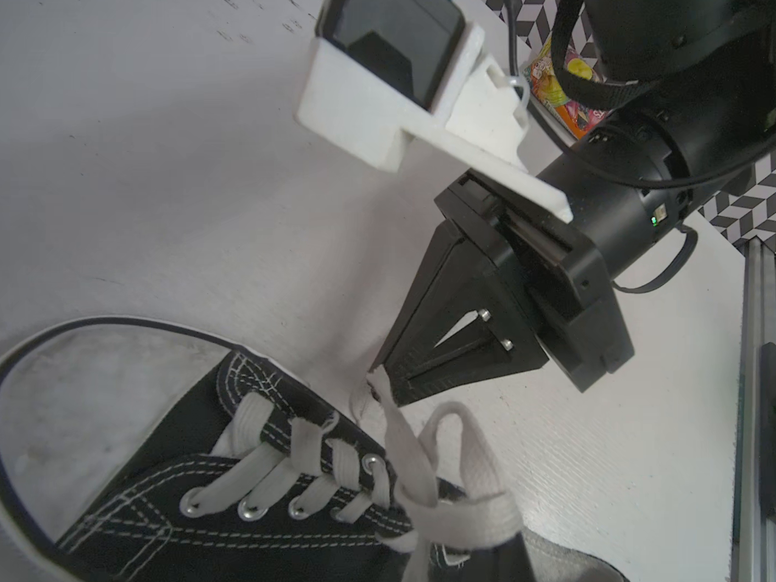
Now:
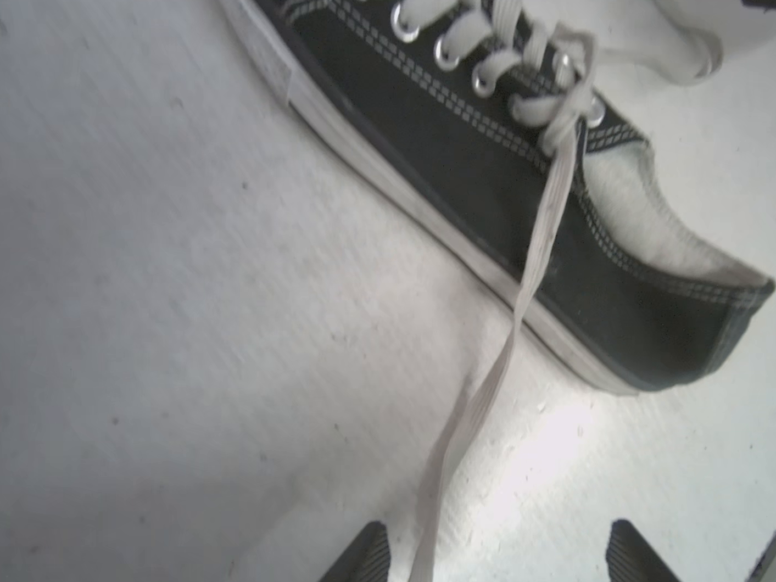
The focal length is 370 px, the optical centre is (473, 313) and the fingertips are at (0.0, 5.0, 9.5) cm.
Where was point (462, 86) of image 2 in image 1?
[323, 524]
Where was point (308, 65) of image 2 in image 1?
out of view
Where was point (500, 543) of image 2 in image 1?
out of view
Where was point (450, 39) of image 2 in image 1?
[302, 499]
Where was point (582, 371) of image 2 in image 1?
out of view
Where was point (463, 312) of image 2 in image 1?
out of view
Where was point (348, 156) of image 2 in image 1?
out of view
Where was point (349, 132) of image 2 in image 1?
out of view
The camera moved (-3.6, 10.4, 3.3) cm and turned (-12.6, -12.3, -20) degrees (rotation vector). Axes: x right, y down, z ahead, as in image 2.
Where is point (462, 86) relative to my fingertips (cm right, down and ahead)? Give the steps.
Same point in image 1: (323, 524)
Lens distortion: small, but non-square pixels can throw off triangulation
Estimated depth ≈ 13.4 cm
Right of the camera ≈ -0.4 cm
Down from the camera ≈ -7.8 cm
From the fingertips = (right, down, depth) − fingertips = (-0.4, -7.8, 13.4) − (0.0, 5.0, 9.5) = (-0.4, -12.8, 3.9) cm
Between the fingers? no
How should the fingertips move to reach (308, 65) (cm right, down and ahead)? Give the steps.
Same point in image 1: out of view, so can't triangulate
Estimated depth ≈ 12.0 cm
Right of the camera ≈ -5.4 cm
Down from the camera ≈ -7.6 cm
From the fingertips = (right, down, depth) − fingertips = (-5.4, -7.6, 12.0) − (0.0, 5.0, 9.5) = (-5.4, -12.6, 2.5) cm
Between the fingers? no
